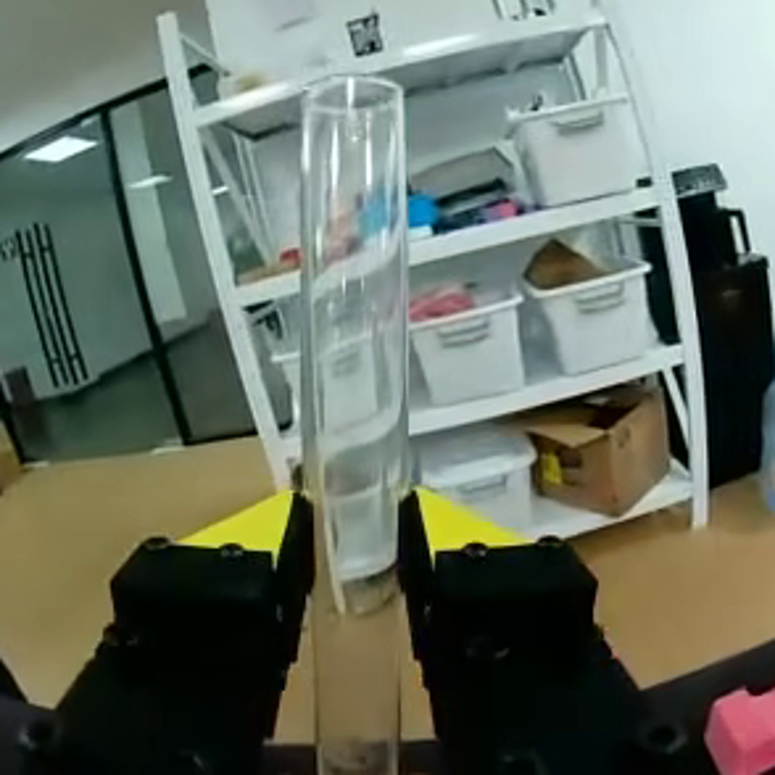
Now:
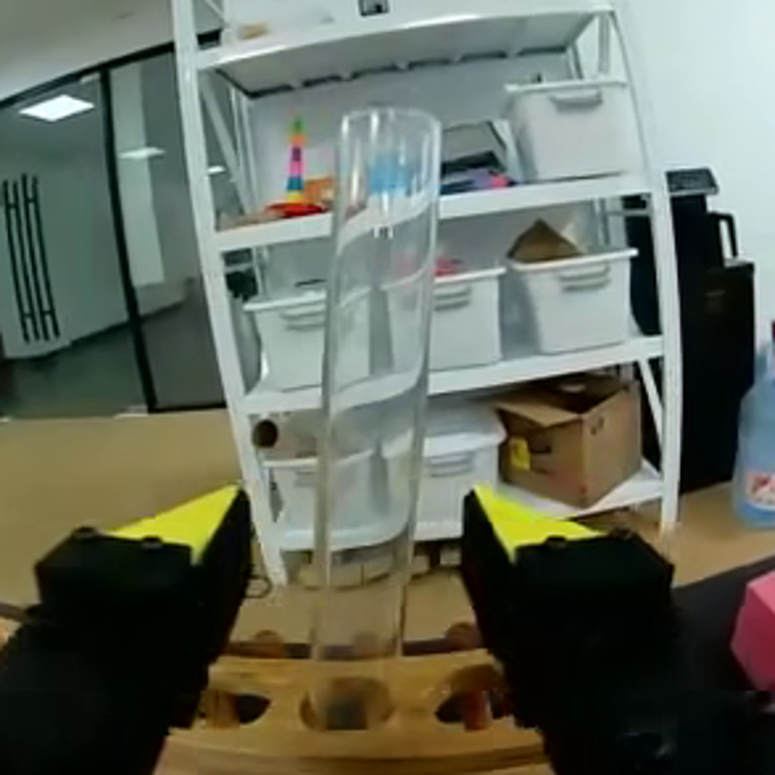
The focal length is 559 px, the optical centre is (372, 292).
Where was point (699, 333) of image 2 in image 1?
[717, 333]
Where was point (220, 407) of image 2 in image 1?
[252, 434]
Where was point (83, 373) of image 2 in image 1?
[114, 408]
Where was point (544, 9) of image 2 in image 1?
[537, 30]
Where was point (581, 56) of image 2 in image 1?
[579, 70]
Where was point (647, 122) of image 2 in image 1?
[649, 130]
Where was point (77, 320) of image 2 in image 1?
[103, 358]
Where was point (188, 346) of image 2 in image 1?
[214, 371]
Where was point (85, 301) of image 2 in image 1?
[109, 339]
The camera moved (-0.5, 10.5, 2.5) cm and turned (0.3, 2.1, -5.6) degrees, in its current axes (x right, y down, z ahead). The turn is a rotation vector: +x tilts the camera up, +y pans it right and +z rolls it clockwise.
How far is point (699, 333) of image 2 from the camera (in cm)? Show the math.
In image 1: (717, 333)
Lens distortion: too large to triangulate
Estimated depth ≈ 142.0 cm
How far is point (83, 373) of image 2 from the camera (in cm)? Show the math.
In image 1: (114, 408)
Lens distortion: too large to triangulate
Estimated depth ≈ 336.2 cm
